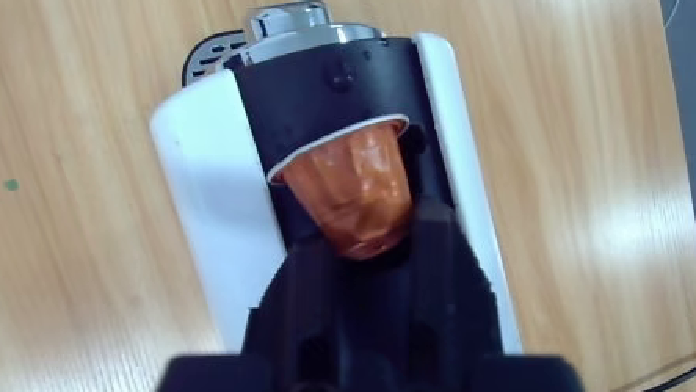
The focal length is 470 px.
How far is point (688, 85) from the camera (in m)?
1.344
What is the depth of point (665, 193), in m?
0.423
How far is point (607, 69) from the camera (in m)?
0.395
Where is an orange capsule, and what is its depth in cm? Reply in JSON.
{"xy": [356, 196], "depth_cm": 10.3}
